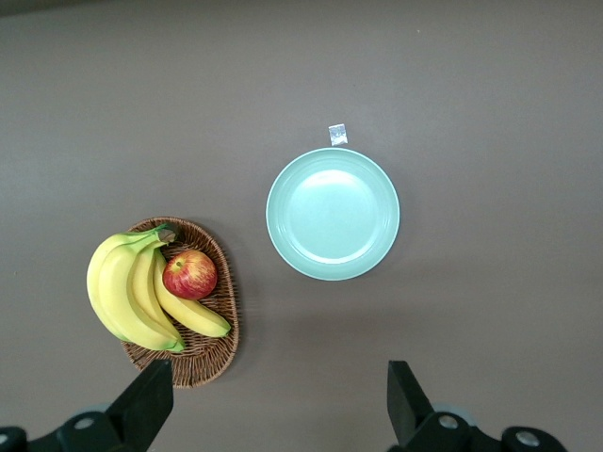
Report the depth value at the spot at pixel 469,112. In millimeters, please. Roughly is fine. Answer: The spot at pixel 469,112 sits about 526 millimetres away.
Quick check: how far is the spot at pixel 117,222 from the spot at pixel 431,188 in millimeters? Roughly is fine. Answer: 506 millimetres
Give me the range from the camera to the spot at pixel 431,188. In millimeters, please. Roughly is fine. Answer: Its depth is about 543 millimetres.
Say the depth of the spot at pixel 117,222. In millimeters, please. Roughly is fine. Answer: Its depth is about 605 millimetres.
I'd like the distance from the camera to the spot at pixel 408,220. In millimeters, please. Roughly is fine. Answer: Around 551 millimetres.
